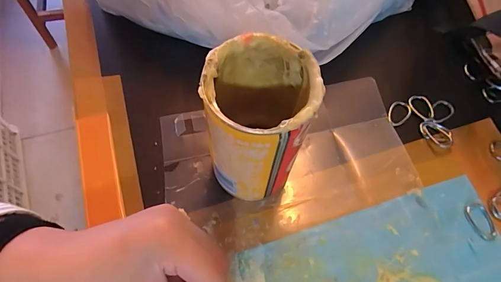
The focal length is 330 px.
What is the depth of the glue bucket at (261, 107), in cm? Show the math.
Edge pixels: (261, 33), (261, 199)
Real span ≈ 11.2 cm
Apparent span = 199 - 33 = 166 px
Distance = focal length × real span / apparent span = 330 × 11.2 / 166 = 22.3 cm
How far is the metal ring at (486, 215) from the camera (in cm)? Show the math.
Edge pixels: (468, 203), (492, 240)
Real span ≈ 3.5 cm
Apparent span = √((492 - 468)² + (240 - 203)²) = 44 px
Distance = focal length × real span / apparent span = 330 × 3.5 / 44 = 26.2 cm
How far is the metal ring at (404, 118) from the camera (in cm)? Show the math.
Edge pixels: (398, 101), (398, 126)
Real span ≈ 2.3 cm
Apparent span = 126 - 101 = 25 px
Distance = focal length × real span / apparent span = 330 × 2.3 / 25 = 30.4 cm
